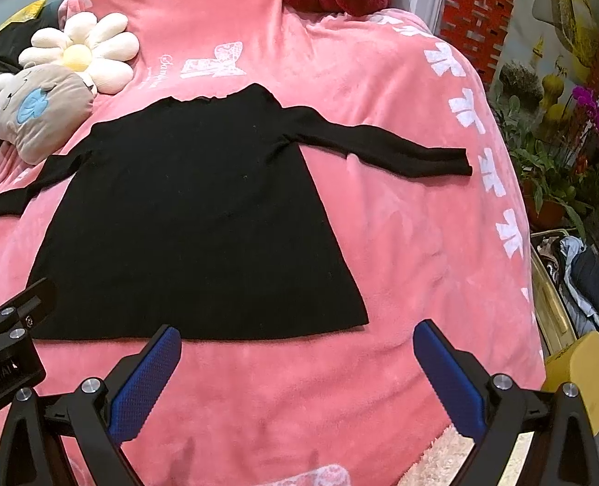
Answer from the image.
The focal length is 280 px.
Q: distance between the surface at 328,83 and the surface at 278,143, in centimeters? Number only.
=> 36.7
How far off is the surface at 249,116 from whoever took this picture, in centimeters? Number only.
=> 47.4
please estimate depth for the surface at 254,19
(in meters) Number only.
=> 0.817
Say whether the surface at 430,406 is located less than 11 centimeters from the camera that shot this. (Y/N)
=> N
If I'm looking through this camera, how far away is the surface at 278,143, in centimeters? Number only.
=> 42.8
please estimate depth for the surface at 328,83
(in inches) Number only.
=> 26.0
